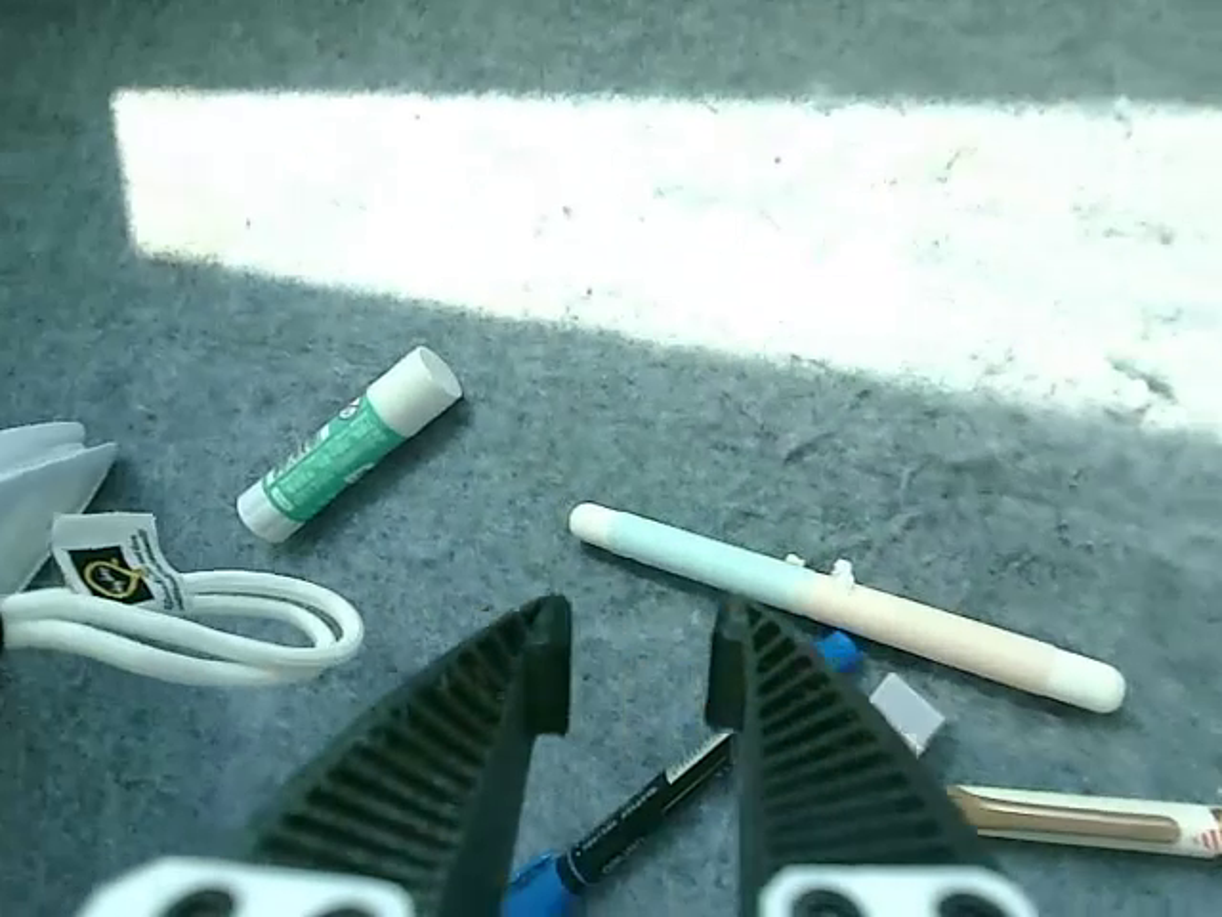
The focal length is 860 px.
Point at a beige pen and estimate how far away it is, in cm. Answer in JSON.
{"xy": [1089, 818], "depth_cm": 18.6}
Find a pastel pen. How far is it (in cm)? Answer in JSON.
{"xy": [841, 608], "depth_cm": 21.3}
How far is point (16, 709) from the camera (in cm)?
31.4
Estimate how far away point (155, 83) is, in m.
0.349
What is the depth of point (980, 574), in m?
0.211
